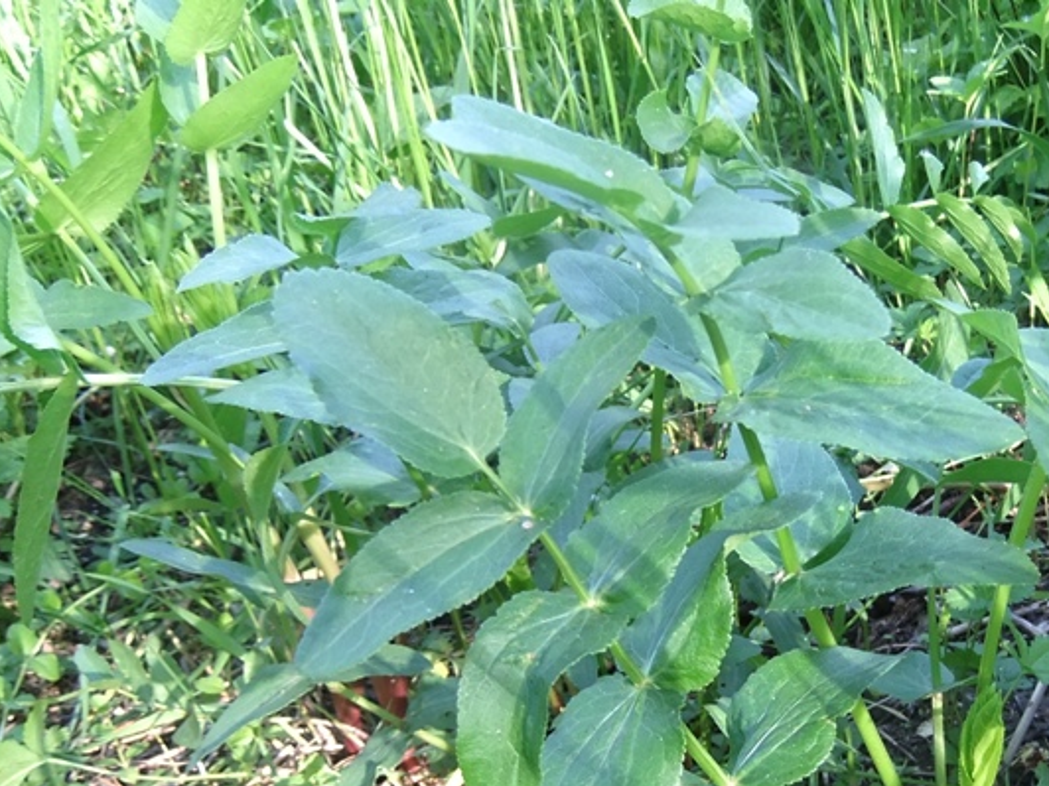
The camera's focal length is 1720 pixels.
Can you tell me whether the green stem at (x=833, y=641) or the green leaflet at (x=868, y=404) is closer to the camera?
the green leaflet

I need to know: is pixel (x=346, y=385) over 30cm from the camera? (Y/N)
Y

Say which is more distant from the camera: pixel (x=708, y=355) or pixel (x=482, y=564).
pixel (x=708, y=355)

Let me know the depth of pixel (x=805, y=302).
53.5cm

How far do you reckon the green leaflet at (x=868, y=404) is from the green stem at (x=833, y=641)?
11.9cm

